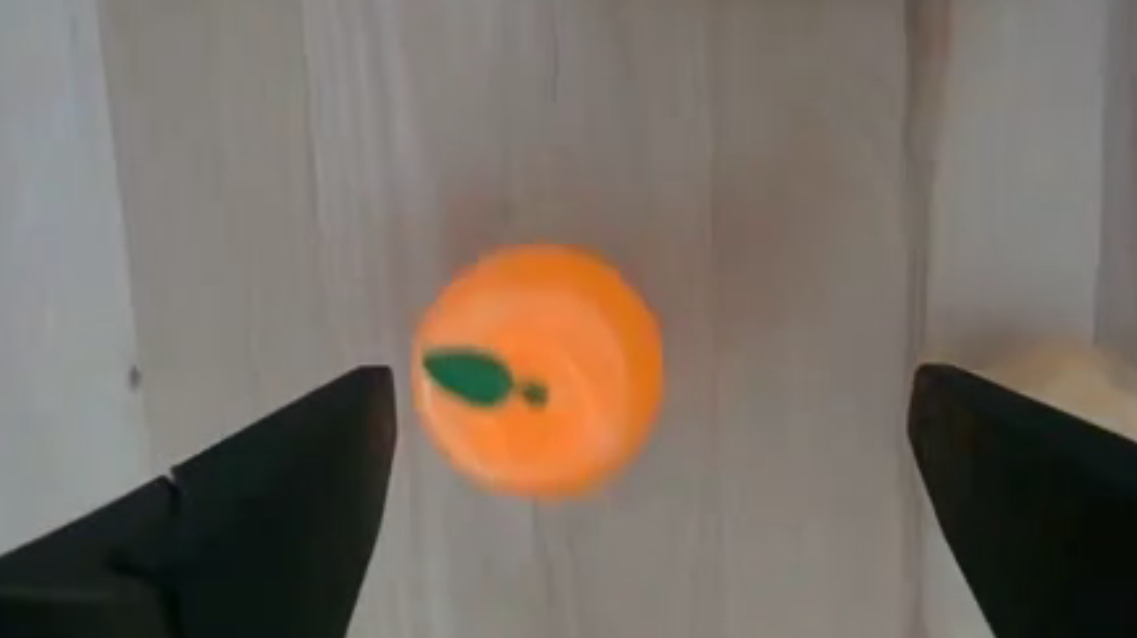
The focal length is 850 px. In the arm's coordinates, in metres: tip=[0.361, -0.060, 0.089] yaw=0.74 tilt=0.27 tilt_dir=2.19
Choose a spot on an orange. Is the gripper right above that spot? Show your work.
Orange: pixel (539, 371)
Going straight down, the gripper lands at: (629, 337)
Offset right in the image: about -0.017 m
Offset up in the image: about -0.006 m
Image right, in the arm's axes = (cos(yaw), sin(yaw)) = (cos(0.74), sin(0.74)) = (0.738, 0.674)
Image up, in the arm's axes = (-sin(yaw), cos(yaw)) = (-0.674, 0.738)
Move = offset right * image right + offset up * image up = -0.017 * (0.738, 0.674) + (-0.006) * (-0.674, 0.738) = (-0.009, -0.016) m
New position = tip + move = (0.361, -0.060) + (-0.009, -0.016) = (0.352, -0.076) m
Length of the move = sqrt((-0.009)^2 + (-0.016)^2) = 0.018 m
Lined up (within 0.02 m)? 0.018 < 0.02, so yes
